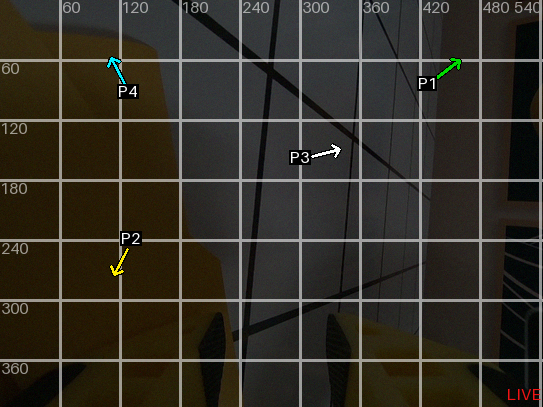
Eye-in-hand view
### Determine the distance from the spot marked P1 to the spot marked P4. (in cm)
68.8 centimetres

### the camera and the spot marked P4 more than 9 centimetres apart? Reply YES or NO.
NO

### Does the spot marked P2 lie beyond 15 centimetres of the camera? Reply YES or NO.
NO

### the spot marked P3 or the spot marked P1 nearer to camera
the spot marked P3

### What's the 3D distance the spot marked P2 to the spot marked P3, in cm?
15.0 centimetres

